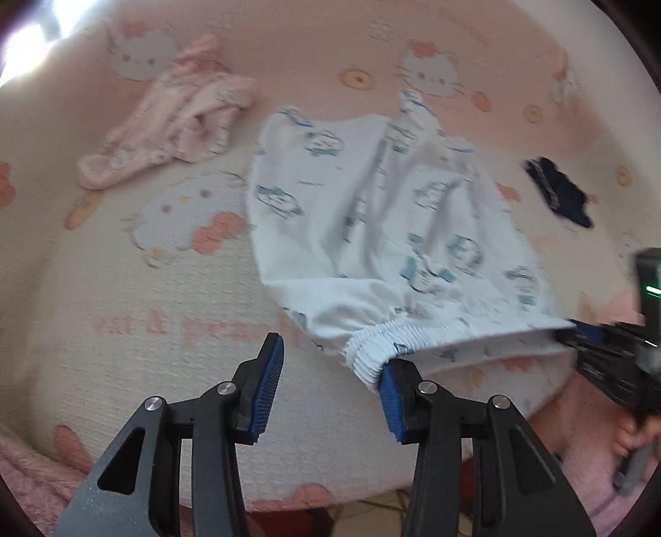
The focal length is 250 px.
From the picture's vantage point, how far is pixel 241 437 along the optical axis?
5.9cm

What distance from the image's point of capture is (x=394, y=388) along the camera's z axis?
7.6 centimetres

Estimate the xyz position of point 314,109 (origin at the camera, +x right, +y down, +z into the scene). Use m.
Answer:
(-0.021, -0.231, 0.299)

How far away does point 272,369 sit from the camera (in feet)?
0.29

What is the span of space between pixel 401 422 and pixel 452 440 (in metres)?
0.02

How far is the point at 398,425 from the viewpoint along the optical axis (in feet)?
0.21

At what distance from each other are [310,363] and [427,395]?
0.12m

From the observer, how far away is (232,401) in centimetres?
6.6

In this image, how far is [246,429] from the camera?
0.193ft

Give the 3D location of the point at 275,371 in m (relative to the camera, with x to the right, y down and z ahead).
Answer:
(-0.021, 0.037, 0.092)

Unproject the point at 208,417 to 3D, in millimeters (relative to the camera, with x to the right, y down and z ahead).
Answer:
(-34, 40, 58)

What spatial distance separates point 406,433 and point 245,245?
0.624 ft

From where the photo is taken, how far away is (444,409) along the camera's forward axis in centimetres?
6.1

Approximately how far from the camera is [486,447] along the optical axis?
50 mm

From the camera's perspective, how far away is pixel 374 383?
92 mm
